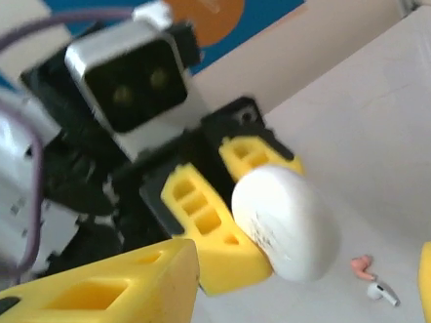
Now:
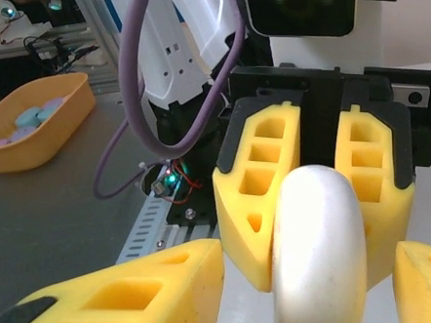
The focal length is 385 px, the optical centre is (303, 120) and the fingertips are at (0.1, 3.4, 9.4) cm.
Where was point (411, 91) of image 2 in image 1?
[241, 114]
